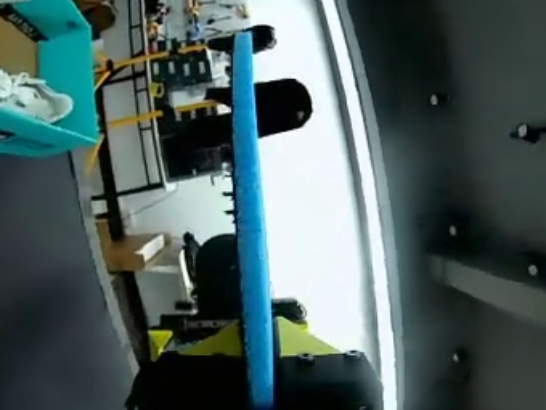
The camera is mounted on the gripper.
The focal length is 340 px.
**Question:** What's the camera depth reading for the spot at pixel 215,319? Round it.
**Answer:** approx. 1 ft

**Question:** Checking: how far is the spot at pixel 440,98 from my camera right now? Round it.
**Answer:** approx. 9 ft

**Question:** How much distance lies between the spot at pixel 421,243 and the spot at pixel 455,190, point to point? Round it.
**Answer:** approx. 2 ft

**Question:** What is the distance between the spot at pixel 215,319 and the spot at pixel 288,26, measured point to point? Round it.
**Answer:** approx. 12 ft

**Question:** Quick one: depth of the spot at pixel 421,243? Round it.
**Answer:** approx. 11 ft

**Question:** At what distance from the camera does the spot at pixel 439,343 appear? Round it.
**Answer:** approx. 11 ft

